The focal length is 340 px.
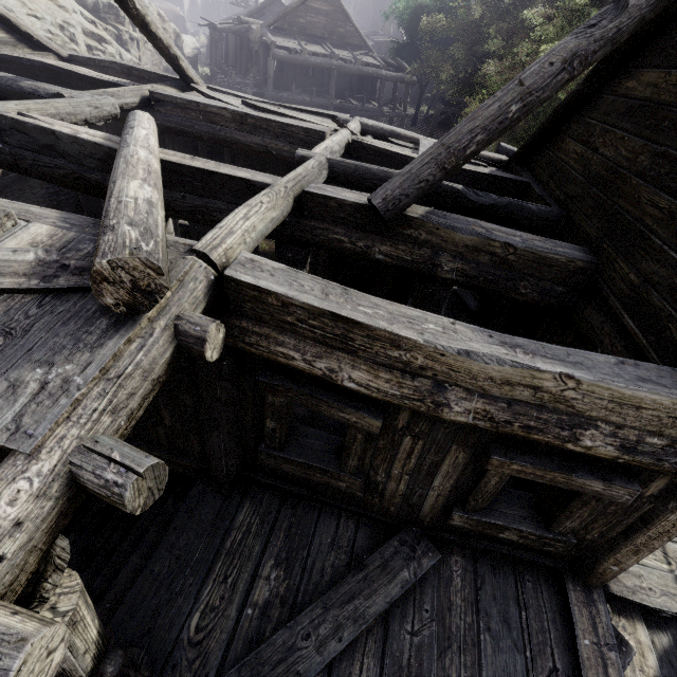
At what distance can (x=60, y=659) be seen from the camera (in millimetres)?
1566

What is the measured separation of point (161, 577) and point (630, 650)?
17.7ft

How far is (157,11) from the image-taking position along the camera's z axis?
931 inches

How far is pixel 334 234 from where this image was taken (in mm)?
4922

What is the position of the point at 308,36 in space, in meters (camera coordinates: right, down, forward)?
(-2.16, -21.61, 24.22)

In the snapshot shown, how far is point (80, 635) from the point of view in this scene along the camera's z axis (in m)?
2.28

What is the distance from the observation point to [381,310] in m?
2.91

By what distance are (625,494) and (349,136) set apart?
832cm

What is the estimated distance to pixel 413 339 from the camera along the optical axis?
108 inches

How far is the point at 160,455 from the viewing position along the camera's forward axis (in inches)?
180

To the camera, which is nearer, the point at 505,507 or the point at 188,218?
the point at 505,507

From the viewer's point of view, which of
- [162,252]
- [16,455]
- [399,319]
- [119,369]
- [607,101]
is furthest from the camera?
[607,101]

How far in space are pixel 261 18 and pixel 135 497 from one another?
45.0 m

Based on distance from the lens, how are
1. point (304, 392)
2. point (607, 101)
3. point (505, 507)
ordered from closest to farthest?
point (304, 392) → point (505, 507) → point (607, 101)

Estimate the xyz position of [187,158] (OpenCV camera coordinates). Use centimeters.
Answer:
(-220, -263, 494)

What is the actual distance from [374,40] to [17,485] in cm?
5431

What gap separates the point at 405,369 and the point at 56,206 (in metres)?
14.2

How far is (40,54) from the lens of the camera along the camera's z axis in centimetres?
952

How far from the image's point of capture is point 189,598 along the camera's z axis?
3.63 metres

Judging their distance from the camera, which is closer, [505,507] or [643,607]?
[505,507]

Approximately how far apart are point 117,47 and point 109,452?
27713 mm

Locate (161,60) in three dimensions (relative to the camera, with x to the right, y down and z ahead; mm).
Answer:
(-12792, -20046, 24438)

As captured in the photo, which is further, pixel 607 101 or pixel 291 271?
pixel 607 101
